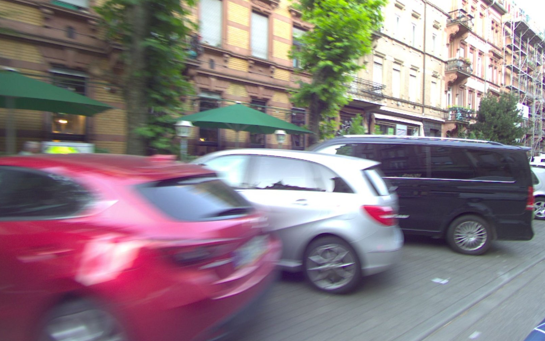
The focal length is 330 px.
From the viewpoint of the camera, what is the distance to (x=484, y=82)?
3015 cm

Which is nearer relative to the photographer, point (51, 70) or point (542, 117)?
point (51, 70)

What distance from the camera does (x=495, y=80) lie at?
31.3 meters

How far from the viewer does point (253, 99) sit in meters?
14.4

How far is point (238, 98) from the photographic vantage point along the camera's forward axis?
13.8 meters

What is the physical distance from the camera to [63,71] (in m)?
10.1

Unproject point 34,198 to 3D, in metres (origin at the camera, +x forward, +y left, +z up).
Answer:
(2.37, 1.67, -0.19)

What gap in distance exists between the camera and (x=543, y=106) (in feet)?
131

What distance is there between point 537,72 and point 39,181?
162ft

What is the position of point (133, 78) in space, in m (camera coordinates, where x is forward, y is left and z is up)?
(8.19, 3.42, 2.17)

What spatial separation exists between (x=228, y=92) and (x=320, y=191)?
34.4 ft

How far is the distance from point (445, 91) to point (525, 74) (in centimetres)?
2039

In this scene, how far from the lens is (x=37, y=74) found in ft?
28.7

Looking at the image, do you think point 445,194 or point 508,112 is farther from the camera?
point 508,112

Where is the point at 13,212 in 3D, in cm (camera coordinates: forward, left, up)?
(235, 180, -28)

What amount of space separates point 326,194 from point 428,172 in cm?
274

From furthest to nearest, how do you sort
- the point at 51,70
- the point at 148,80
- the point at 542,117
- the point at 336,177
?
the point at 542,117, the point at 51,70, the point at 148,80, the point at 336,177

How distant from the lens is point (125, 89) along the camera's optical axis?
26.9ft

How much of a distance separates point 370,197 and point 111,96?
983 centimetres

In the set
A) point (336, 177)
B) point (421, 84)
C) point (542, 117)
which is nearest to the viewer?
point (336, 177)

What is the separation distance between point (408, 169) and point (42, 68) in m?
10.2

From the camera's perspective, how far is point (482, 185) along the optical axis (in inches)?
215

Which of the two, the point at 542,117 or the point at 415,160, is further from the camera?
the point at 542,117
